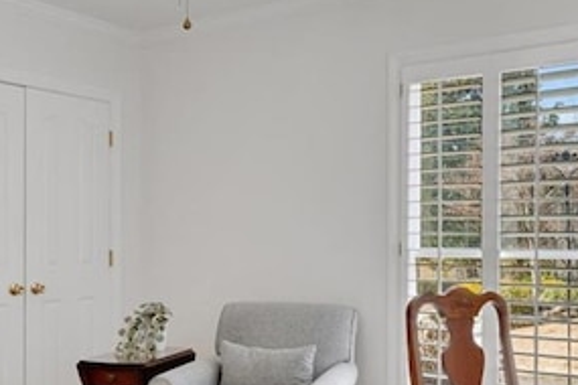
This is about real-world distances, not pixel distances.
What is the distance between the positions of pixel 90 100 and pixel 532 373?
2996mm

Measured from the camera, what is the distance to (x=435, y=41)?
3643mm

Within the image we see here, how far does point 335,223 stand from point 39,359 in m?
1.90

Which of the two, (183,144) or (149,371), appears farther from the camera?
(183,144)

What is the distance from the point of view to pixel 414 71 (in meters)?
3.68

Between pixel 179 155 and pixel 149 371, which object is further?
pixel 179 155

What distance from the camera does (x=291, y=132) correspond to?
4.09m

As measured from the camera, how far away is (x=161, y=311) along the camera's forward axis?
12.0 ft

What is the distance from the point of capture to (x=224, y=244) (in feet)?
14.2

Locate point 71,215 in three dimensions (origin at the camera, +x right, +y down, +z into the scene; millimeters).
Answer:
(-1326, 147, 4312)

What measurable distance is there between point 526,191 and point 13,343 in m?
2.85

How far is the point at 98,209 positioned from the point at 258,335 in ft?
4.88

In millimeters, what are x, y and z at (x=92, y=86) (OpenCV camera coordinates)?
(-1229, -656, 4465)

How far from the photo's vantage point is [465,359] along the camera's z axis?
2.14 m

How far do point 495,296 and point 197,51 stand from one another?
2889 mm

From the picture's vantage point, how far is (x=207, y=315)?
14.3 ft

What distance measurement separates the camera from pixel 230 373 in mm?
3392

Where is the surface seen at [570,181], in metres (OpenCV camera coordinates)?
(1.24, -0.04, 3.19)

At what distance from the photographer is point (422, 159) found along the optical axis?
3.60 meters

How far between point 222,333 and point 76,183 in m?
1.38
